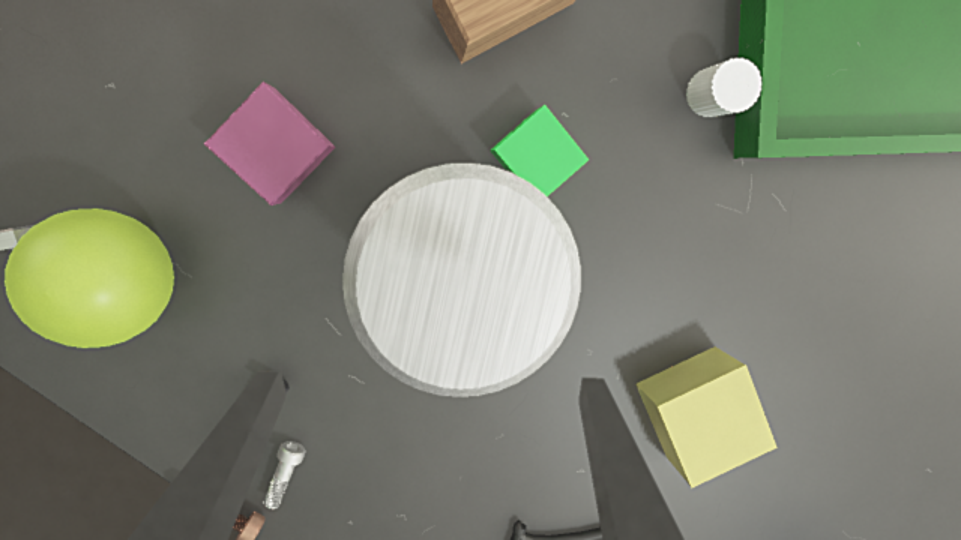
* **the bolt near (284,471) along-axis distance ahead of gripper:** 92 mm
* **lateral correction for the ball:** left
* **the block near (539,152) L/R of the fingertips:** right
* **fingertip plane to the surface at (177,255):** 137 mm
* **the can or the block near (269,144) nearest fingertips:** the can
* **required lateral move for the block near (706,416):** right
